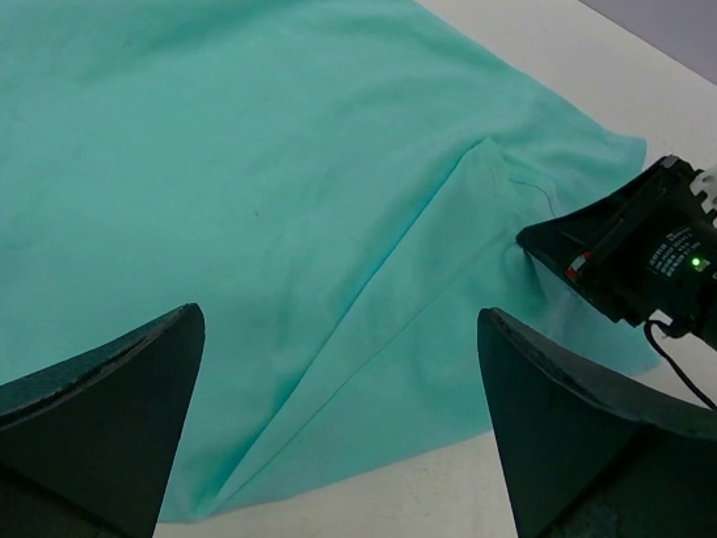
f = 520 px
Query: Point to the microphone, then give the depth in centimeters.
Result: Can't see any microphone.
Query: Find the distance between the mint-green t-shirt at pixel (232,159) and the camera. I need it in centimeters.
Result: Approx. 31.4 cm.
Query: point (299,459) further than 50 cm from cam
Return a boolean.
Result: False
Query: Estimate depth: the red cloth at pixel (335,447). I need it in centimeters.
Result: No red cloth in this image.
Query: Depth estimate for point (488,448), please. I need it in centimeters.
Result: Approx. 33.4 cm.
